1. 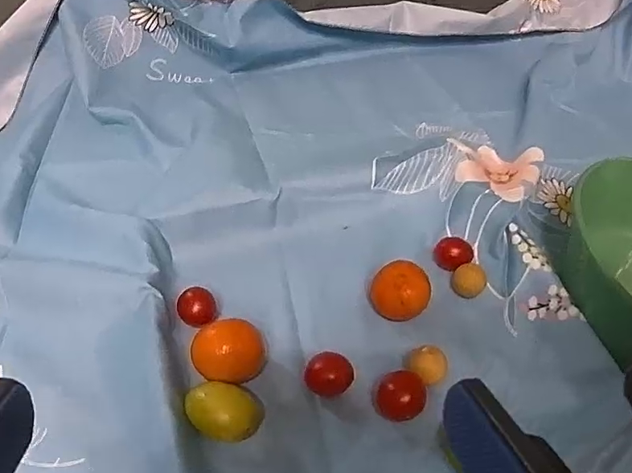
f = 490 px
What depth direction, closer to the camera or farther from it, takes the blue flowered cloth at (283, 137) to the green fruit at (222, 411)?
closer
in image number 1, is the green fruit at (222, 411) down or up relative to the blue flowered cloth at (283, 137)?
down
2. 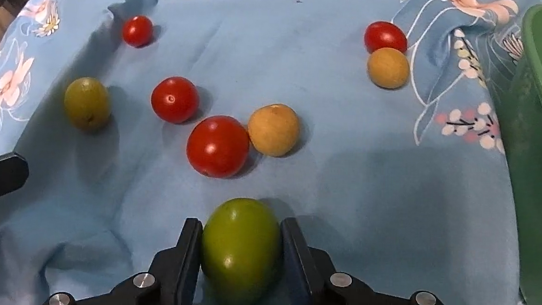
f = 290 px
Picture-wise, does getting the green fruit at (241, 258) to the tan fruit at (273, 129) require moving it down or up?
up
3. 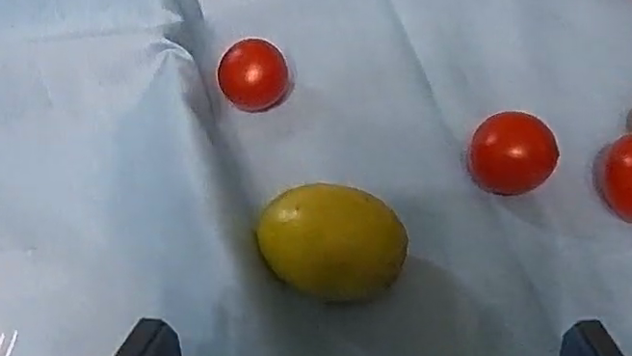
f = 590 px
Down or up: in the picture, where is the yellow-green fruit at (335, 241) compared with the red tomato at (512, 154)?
down
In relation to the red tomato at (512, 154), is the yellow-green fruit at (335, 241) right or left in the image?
left
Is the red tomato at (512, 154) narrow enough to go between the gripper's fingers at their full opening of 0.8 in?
no
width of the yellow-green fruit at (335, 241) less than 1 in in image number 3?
no
